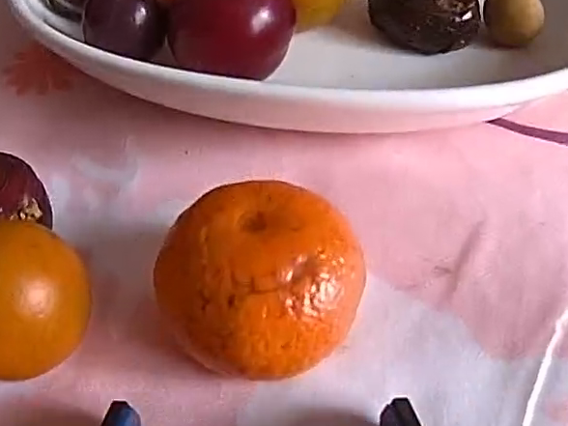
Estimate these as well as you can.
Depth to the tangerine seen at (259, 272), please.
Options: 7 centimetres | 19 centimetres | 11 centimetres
11 centimetres
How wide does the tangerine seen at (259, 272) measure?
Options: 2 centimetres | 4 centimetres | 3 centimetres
4 centimetres
